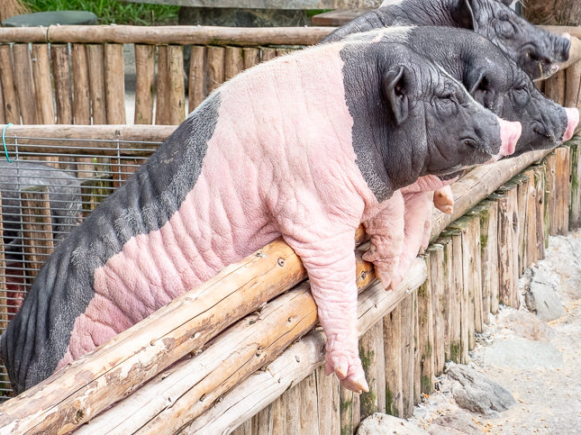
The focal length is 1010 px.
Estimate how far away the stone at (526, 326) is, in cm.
388.6
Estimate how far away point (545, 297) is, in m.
4.102
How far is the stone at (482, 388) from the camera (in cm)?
333.6
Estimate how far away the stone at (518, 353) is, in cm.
367.6
